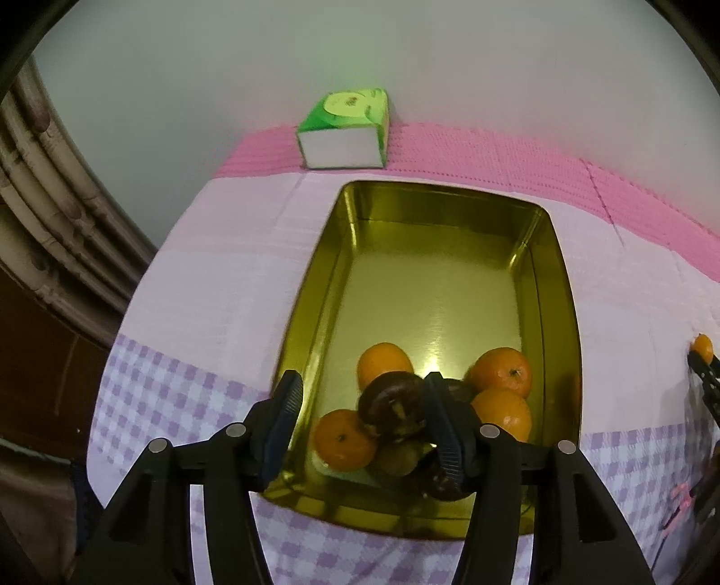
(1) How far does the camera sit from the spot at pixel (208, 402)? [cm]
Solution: 18.3 cm
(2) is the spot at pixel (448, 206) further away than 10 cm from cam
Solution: yes
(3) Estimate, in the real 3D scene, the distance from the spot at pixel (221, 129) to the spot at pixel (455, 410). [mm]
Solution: 554 mm
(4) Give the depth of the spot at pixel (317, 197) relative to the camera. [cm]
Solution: 27.7 cm
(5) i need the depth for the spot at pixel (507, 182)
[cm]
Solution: 26.7 cm
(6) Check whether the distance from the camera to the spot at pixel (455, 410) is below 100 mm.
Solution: yes
